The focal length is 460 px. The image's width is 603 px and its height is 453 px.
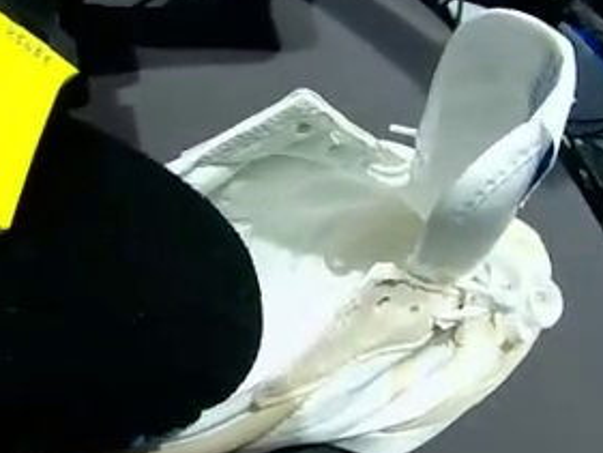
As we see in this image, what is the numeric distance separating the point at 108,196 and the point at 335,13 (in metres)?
0.421

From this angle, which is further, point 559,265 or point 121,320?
point 559,265

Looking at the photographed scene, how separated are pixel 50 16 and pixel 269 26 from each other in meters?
0.329

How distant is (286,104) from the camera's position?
0.126 m

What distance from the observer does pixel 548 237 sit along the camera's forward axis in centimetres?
32.9

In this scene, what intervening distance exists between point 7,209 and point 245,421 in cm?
7.6

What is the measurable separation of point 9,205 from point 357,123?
0.935 feet

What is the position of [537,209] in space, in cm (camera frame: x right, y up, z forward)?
(19.9, 2.5, 34.5)

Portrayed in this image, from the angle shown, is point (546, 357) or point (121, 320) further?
point (546, 357)

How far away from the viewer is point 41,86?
0.075 m

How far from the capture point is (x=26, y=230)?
69mm

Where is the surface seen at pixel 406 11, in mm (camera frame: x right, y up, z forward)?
(140, 265, 505)

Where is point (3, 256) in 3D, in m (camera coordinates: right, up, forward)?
(-0.048, -0.003, 0.063)

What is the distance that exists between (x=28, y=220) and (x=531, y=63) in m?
0.118

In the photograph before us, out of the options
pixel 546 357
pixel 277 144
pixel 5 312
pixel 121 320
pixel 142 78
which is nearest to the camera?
pixel 5 312

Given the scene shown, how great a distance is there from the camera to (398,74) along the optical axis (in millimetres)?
393

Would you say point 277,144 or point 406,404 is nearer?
point 277,144

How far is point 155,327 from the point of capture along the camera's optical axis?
87 millimetres

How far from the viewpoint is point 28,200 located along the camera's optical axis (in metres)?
0.072

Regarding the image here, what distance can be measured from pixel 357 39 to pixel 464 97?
1.055 feet

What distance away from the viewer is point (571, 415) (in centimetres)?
24.2

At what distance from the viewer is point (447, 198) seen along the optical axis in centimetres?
9.2

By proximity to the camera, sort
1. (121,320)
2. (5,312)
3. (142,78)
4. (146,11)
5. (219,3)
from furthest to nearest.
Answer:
1. (219,3)
2. (146,11)
3. (142,78)
4. (121,320)
5. (5,312)
